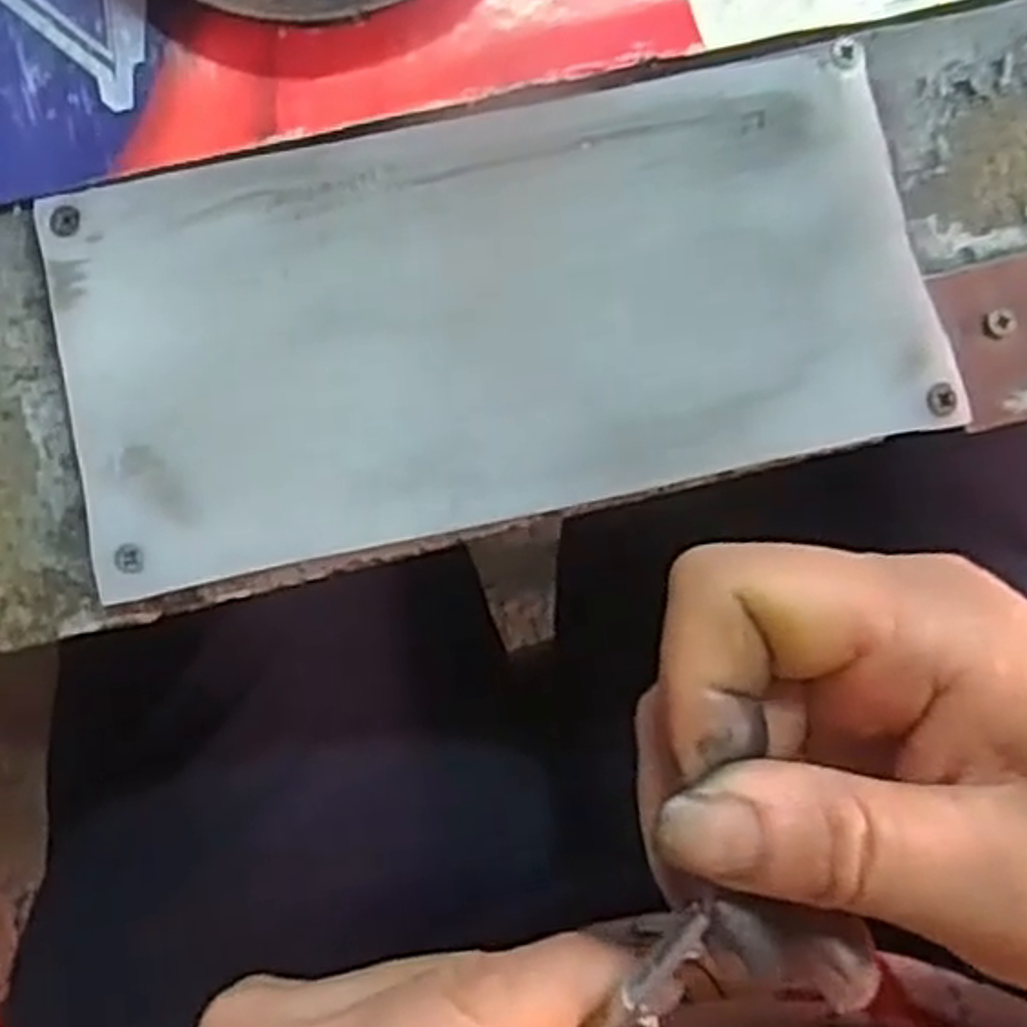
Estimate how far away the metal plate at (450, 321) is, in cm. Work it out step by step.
Edges: (66, 411), (911, 237)
Actual size ≈ 19.9 cm
Size in pixels = √((911 - 66)² + (411 - 237)²) = 863 px
Focal length ≈ 1160 px
Depth = focal length × actual size / size in pixels = 1160 × 19.9 / 863 = 26.7 cm
